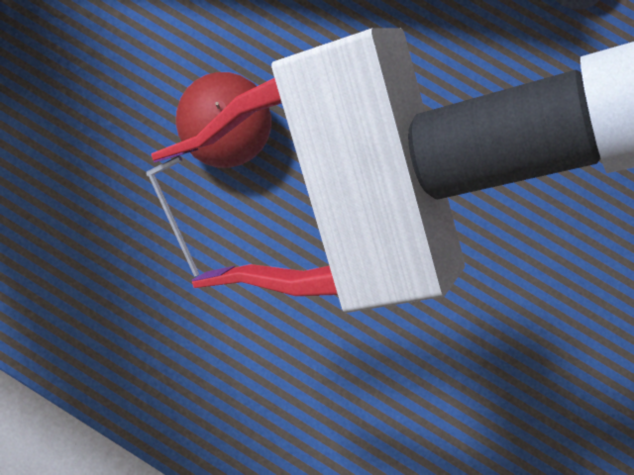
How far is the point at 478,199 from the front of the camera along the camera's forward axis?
25.03 inches

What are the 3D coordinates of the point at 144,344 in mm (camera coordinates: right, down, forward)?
(-143, 89, 619)

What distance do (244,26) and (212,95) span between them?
111 mm

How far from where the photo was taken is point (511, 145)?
30.9 centimetres

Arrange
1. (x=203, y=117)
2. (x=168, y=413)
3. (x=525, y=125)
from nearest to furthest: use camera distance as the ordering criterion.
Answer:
(x=525, y=125) < (x=203, y=117) < (x=168, y=413)

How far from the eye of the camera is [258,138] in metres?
0.589

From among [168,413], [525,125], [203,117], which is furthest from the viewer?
[168,413]

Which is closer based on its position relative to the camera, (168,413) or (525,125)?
(525,125)

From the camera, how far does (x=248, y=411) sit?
61.2cm

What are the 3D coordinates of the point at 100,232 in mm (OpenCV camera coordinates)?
(-182, -5, 630)

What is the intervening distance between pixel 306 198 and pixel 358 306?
0.295m

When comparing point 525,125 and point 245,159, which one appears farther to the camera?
point 245,159

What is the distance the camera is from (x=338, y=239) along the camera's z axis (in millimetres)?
344

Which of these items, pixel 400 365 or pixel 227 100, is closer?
pixel 227 100

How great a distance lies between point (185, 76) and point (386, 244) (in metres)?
0.373

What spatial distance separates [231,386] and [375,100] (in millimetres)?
358

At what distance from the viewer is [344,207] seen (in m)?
0.338

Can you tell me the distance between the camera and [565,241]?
24.86 inches

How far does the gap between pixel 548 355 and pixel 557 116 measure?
36.4 cm

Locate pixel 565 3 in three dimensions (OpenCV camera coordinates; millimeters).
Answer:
(216, -204, 652)

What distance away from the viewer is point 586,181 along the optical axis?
63.8 cm

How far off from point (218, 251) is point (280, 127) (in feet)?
0.392

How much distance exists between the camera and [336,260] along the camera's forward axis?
34.7cm
